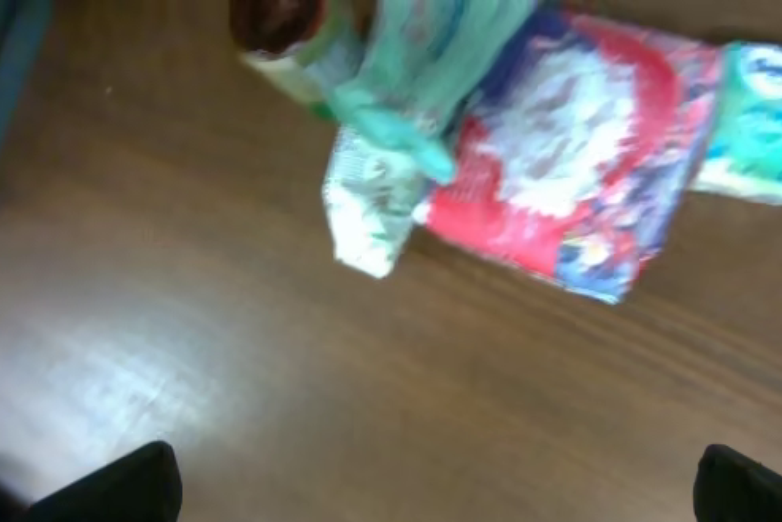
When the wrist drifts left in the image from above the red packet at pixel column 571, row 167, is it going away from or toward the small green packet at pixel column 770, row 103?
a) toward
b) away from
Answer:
b) away from
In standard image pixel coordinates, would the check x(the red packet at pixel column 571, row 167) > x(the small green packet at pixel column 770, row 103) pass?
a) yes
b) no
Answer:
b) no
